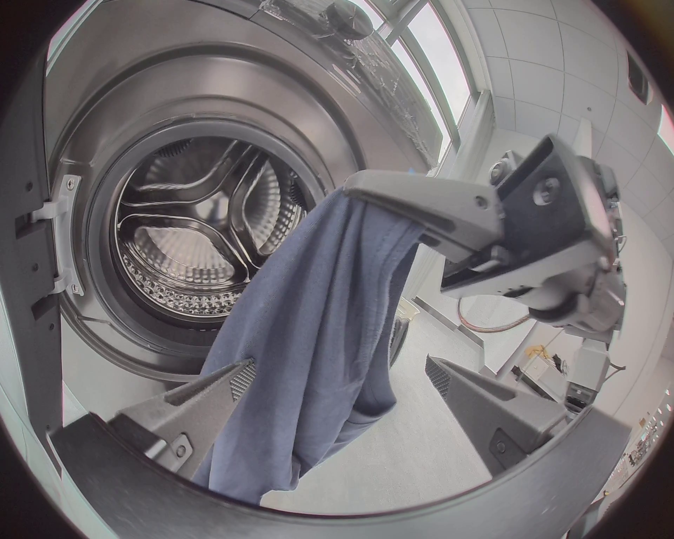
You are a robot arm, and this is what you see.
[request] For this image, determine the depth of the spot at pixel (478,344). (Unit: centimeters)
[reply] About 191.1cm.
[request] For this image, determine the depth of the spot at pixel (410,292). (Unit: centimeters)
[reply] About 213.6cm.
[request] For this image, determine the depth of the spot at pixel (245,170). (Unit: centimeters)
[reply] About 37.9cm.
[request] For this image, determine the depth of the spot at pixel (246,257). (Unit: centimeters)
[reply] About 50.1cm.
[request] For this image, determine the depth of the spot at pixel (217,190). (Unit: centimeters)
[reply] About 35.4cm.
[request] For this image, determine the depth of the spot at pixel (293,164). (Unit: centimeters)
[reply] About 18.1cm.
